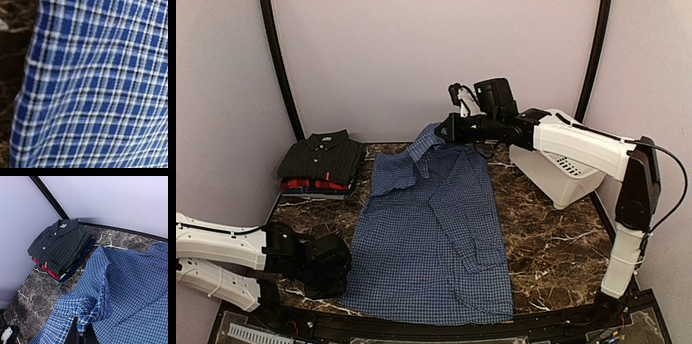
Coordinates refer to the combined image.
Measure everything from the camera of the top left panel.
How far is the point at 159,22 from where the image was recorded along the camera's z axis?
0.101 meters

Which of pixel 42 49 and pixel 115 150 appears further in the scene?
pixel 115 150

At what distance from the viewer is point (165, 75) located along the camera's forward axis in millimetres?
112

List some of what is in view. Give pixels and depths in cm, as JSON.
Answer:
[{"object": "hem", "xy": [30, 81], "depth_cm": 8.7}]

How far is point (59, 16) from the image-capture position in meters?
0.082

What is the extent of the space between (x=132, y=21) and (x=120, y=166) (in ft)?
0.212

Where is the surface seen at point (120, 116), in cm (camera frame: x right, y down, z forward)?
(1.5, 1.3, 11.0)

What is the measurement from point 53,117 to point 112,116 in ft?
0.083

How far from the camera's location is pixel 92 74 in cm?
9.7

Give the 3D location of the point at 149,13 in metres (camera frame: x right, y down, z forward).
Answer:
(0.025, -0.025, 0.098)

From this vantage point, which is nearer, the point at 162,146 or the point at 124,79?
the point at 124,79

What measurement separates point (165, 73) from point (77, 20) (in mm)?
47

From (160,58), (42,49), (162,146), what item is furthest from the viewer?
(162,146)

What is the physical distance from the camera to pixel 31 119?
91mm

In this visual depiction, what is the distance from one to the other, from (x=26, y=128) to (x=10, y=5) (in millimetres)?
41

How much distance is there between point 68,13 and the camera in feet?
0.272

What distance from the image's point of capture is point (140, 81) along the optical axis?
4.22 inches

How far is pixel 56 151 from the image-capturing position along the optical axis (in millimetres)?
105
